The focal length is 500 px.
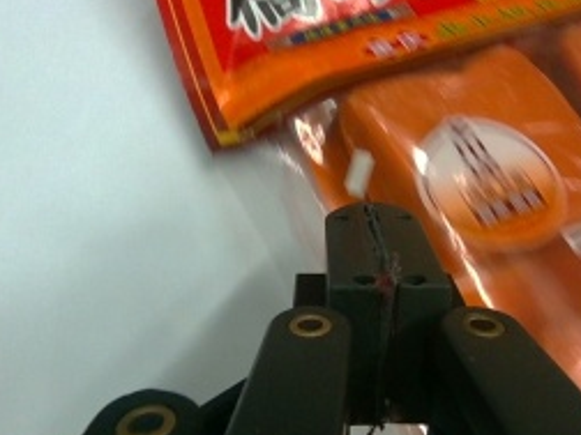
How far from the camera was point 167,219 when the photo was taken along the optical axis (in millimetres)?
135

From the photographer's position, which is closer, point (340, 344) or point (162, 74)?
point (340, 344)

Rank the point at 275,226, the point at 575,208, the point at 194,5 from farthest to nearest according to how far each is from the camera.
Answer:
the point at 194,5, the point at 275,226, the point at 575,208

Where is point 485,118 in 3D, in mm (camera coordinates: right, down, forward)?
(50, -25, 125)

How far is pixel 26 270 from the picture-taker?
128 millimetres

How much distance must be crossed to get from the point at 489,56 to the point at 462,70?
1.0 centimetres

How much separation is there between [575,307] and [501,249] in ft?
0.061

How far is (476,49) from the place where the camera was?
0.462 feet

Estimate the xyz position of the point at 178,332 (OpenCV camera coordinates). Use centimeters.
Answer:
(-2.7, 2.8, 12.1)

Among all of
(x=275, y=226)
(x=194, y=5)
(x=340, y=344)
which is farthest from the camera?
(x=194, y=5)

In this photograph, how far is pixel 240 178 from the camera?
0.140m

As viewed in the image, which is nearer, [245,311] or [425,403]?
[425,403]

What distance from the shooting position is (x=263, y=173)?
0.462 feet

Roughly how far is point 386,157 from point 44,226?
0.089m

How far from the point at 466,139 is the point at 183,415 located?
0.095 metres

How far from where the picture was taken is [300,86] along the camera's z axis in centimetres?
13.7

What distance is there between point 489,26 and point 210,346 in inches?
4.72

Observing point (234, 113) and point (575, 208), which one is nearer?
point (575, 208)

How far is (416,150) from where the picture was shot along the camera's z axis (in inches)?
4.54

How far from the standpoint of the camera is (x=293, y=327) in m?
0.070

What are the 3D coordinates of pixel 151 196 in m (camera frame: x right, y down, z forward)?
(-0.037, -0.005, 0.138)

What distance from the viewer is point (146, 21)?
0.545 ft

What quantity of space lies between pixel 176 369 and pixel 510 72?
0.116 metres
